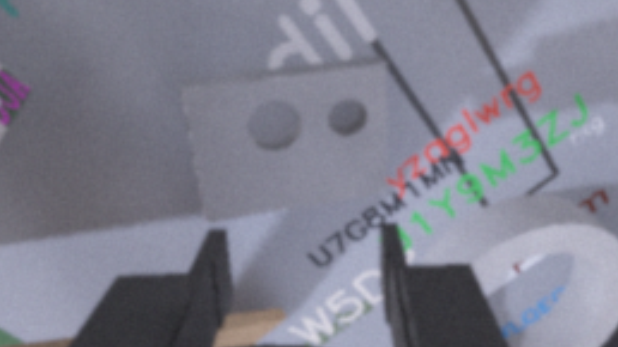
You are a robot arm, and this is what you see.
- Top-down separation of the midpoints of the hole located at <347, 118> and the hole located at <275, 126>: 27 millimeters
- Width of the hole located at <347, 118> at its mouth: 15 millimeters
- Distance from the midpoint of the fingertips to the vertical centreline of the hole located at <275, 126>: 8 millimeters
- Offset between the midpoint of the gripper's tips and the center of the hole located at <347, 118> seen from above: 30 millimeters
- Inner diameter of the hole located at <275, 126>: 20 millimeters
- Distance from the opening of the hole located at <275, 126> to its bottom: 6 millimeters
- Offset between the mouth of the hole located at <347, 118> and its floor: 8 millimeters
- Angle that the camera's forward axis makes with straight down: 32 deg
